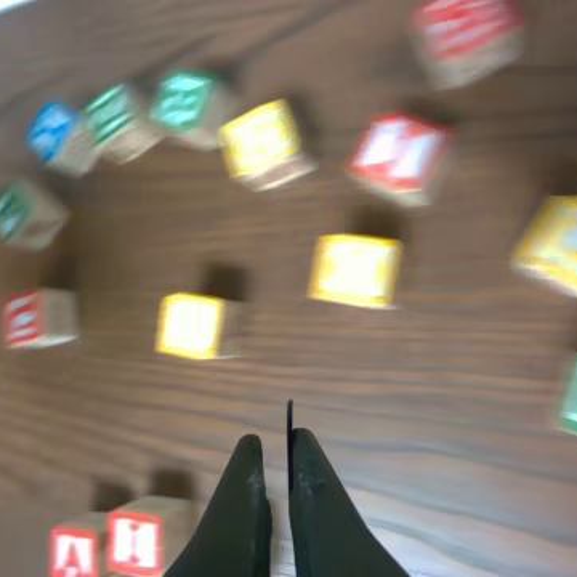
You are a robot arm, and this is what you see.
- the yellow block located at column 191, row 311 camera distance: 26.4 centimetres.
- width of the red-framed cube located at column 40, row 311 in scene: 4.3 centimetres.
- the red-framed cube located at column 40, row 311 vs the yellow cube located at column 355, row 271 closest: The yellow cube.
